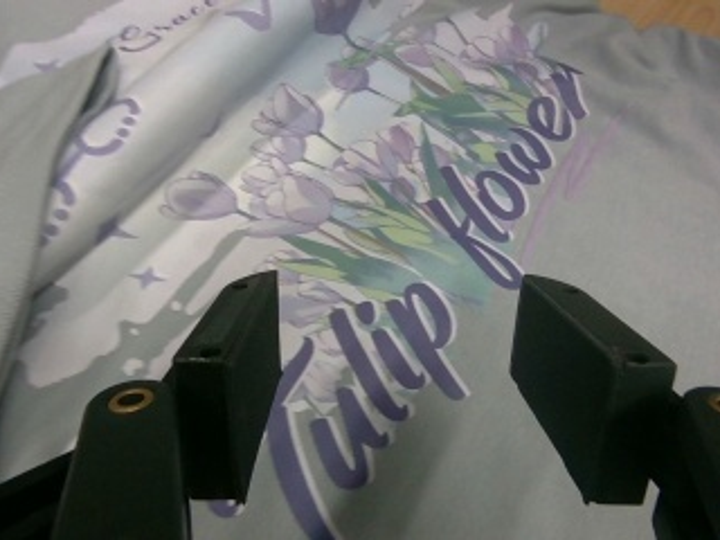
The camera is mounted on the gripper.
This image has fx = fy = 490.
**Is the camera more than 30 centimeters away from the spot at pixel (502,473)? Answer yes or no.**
no

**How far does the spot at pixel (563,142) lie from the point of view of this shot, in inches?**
7.2 inches

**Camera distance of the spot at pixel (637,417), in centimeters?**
6.9 centimeters

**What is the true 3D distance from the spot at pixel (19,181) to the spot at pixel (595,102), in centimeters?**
21.0 centimeters

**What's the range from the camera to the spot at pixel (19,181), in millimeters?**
148 millimeters

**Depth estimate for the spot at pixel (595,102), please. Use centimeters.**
19.7 centimeters

